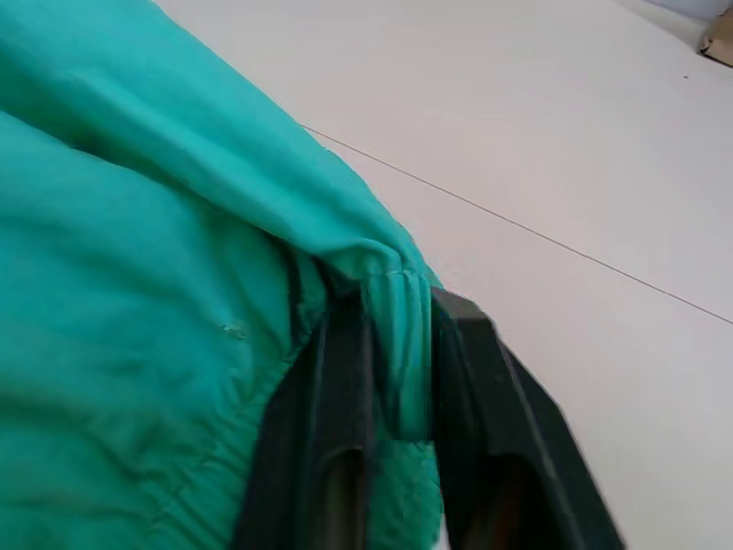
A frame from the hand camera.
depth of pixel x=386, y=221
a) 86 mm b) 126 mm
a
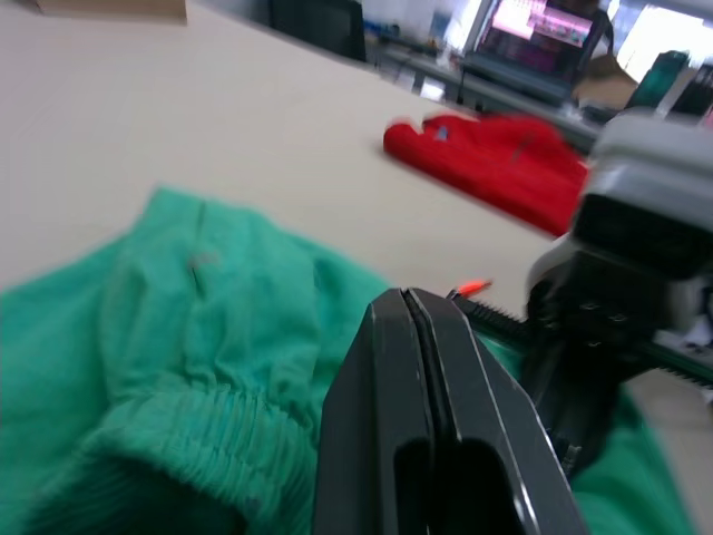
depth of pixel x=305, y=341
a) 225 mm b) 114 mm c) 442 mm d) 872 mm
b
